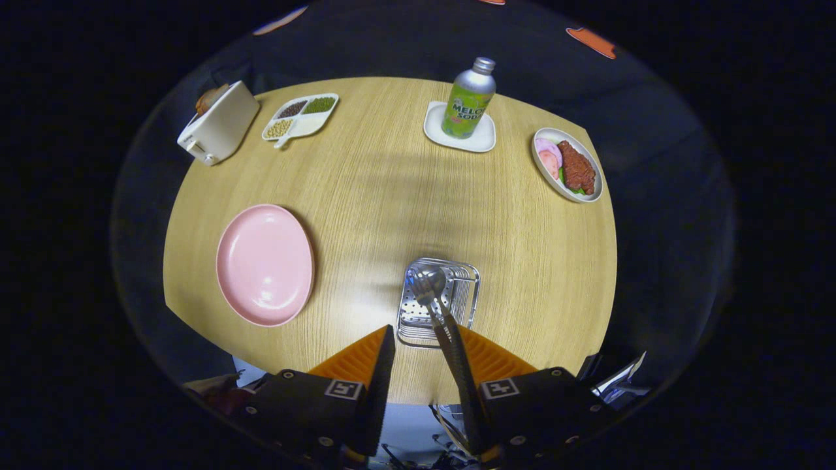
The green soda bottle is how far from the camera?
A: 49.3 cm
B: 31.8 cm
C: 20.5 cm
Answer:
C
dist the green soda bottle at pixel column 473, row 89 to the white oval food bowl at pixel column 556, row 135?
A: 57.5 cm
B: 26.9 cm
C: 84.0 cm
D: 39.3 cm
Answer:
B
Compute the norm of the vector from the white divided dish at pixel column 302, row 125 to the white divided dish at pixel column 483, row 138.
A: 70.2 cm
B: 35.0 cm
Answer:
B
